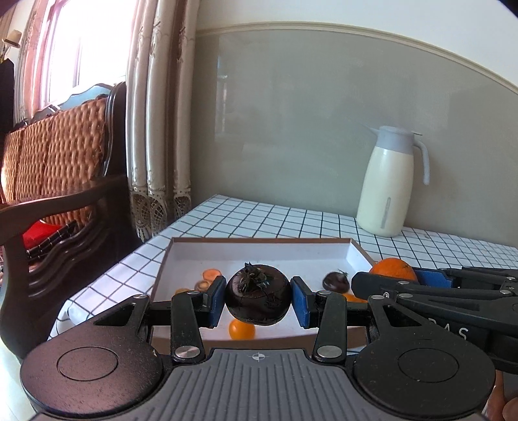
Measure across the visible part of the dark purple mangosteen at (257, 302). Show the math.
Real size ≈ 3.5 cm
Edge pixels: (254, 325), (263, 264)
Size in the image = √((263 − 254)² + (325 − 264)²) = 62 px
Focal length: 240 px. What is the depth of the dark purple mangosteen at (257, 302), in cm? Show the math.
Depth = focal length × real size ÷ size in the image = 240 × 3.5 ÷ 62 = 13.5 cm
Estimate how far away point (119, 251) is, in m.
0.744
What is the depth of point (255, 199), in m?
0.746
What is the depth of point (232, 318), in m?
0.299
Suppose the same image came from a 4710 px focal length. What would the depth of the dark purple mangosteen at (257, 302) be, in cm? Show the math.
Depth = focal length × real size ÷ size in the image = 4710 × 3.5 ÷ 62 = 265.9 cm
